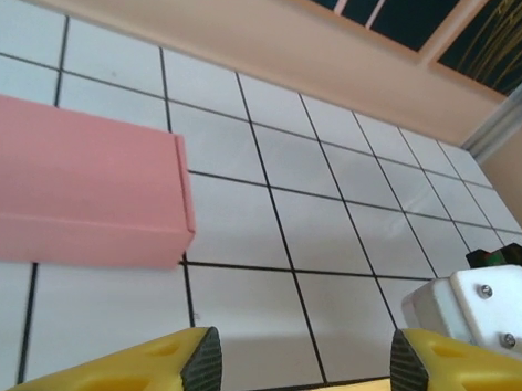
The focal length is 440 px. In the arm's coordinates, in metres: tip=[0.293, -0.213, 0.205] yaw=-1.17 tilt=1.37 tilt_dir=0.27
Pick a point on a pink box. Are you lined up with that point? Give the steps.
Pink box: pixel (54, 186)
Going straight down, the gripper lands: below the picture
Error right in the picture ≈ -0.087 m
Error up in the picture ≈ 0.157 m
Picture right, in the arm's axes = (cos(yaw), sin(yaw)) = (cos(-1.17), sin(-1.17)) = (0.390, -0.921)
Picture up, in the arm's axes = (-sin(yaw), cos(yaw)) = (0.921, 0.390)
Move = error right × picture right + error up × picture up = -0.087 × (0.390, -0.921) + 0.157 × (0.921, 0.390) = (0.111, 0.141) m
Goal = tip + move = (0.293, -0.213) + (0.111, 0.141) = (0.404, -0.072) m
Length of the move = √(0.111² + 0.141²) = 0.179 m
Lined up (within 0.02 m)? 0.179 ≥ 0.02, so no
